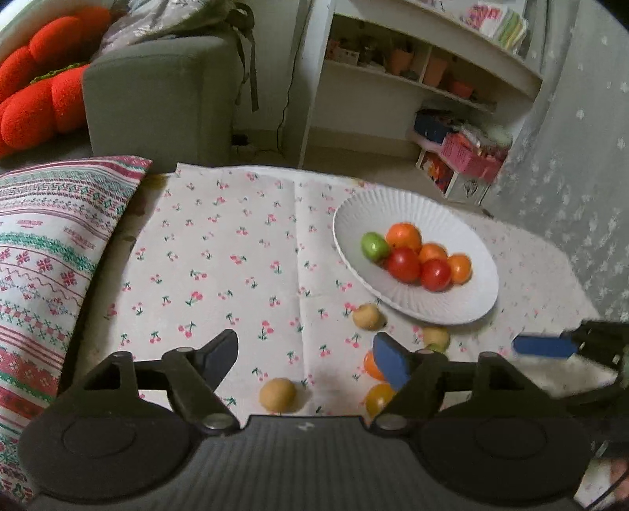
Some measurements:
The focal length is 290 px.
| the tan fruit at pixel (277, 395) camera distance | 19.4 cm |
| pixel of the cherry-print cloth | (220, 252) |
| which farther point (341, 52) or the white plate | point (341, 52) |
